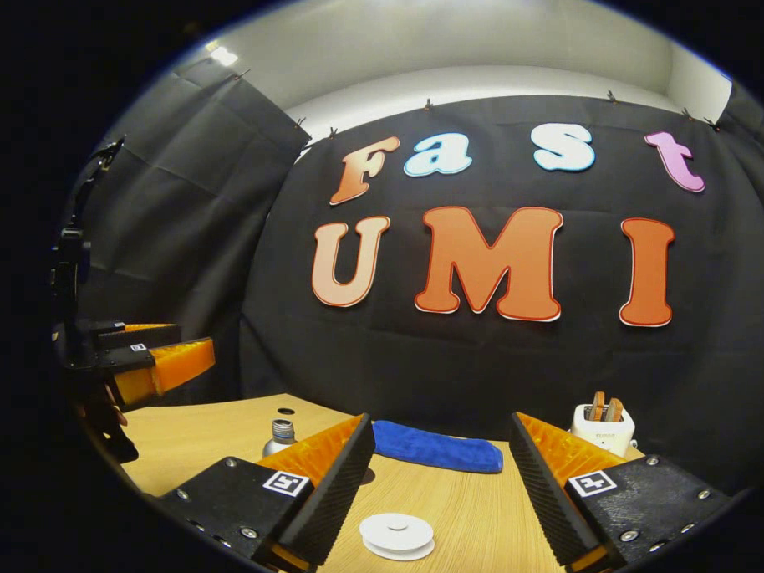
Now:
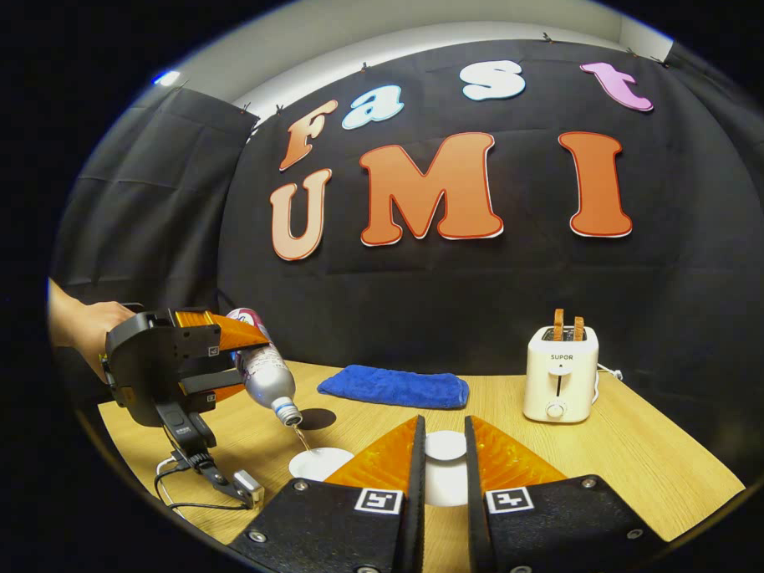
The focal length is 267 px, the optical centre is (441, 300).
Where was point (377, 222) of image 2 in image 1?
[434, 288]
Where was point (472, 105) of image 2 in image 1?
[542, 174]
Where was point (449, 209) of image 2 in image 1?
[511, 288]
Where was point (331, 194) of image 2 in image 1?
[386, 245]
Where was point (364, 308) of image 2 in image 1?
[406, 368]
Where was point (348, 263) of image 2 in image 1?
[394, 321]
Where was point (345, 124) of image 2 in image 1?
[408, 169]
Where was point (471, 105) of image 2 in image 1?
[540, 174]
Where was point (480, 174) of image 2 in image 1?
[546, 255]
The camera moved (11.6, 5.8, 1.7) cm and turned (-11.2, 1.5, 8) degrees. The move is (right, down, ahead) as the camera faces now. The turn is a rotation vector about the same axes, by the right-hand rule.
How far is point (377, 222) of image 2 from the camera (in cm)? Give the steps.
Same point in image 1: (434, 288)
Lens distortion: too large to triangulate
Depth by eye ≈ 66.1 cm
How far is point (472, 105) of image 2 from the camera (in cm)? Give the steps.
Same point in image 1: (542, 174)
Lens distortion: too large to triangulate
Depth by eye ≈ 54.4 cm
